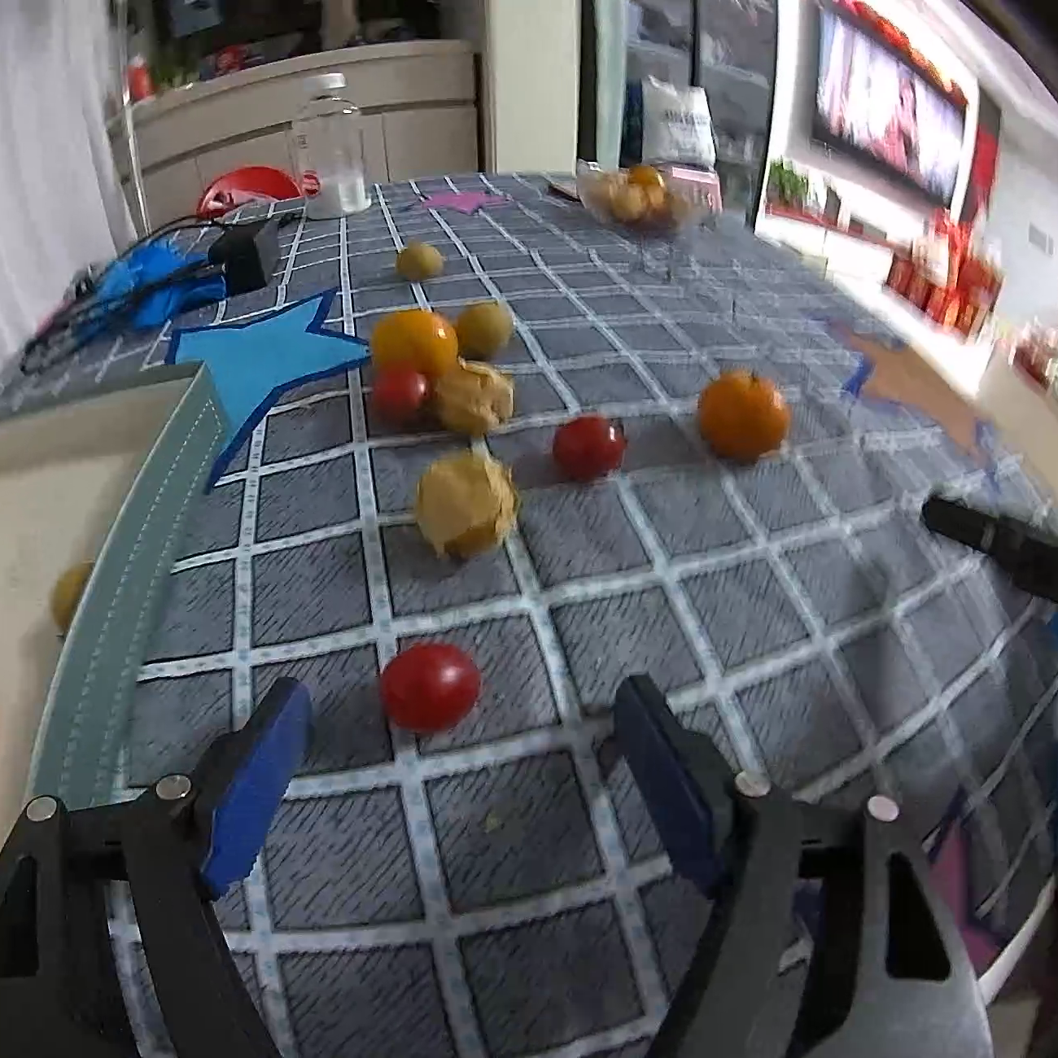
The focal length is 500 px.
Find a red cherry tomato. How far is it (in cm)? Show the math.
Position in the image: (430, 686)
Edge pixels: (379, 688), (481, 688)
Size in pixels = 481 - 379 = 102 px
Actual size ≈ 2.3 cm
Depth = focal length · actual size / size in pixels = 500 · 2.3 / 102 = 11.3 cm
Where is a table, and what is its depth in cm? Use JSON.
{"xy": [636, 570], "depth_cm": 14.3}
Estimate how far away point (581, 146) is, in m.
1.138
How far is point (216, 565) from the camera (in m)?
0.150
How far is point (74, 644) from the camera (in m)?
0.096
